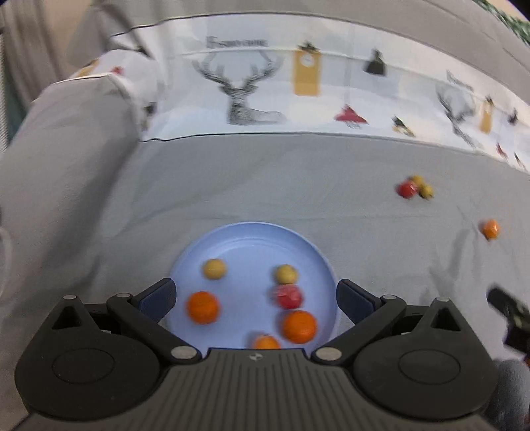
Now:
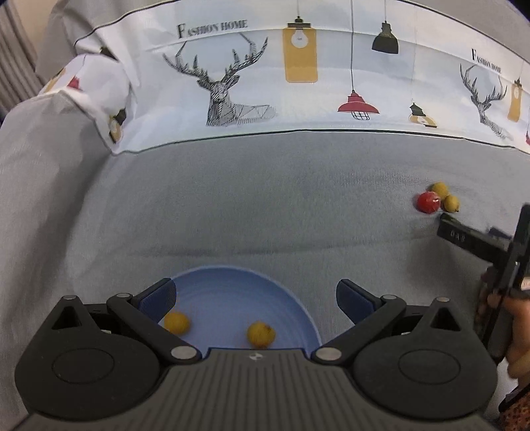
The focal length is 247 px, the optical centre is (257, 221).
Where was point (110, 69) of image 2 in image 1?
[147, 65]
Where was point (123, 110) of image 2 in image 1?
[155, 103]
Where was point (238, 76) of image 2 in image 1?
[255, 86]
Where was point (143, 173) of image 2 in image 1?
[173, 157]
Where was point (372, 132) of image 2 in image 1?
[362, 137]
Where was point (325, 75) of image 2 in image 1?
[326, 91]
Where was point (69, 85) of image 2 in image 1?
[114, 72]
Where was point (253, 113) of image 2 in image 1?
[266, 117]
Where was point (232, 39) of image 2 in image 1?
[252, 54]
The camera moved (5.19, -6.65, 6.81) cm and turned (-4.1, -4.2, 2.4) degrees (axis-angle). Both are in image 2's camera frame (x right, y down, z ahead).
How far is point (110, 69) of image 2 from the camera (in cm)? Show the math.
In image 1: (147, 65)
Lens distortion: too large to triangulate
Estimated depth ≈ 32.6 cm
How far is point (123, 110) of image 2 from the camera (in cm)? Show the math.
In image 1: (155, 103)
Lens distortion: too large to triangulate
Estimated depth ≈ 38.2 cm
